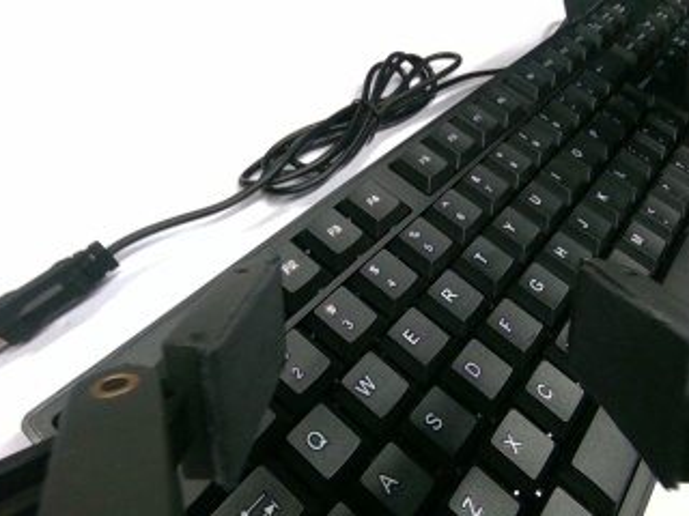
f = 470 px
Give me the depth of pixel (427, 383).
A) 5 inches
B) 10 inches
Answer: A
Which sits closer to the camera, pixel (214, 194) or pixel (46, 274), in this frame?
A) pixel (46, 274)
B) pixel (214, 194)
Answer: A
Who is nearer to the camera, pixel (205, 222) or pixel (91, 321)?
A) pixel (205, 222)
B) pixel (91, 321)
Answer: B
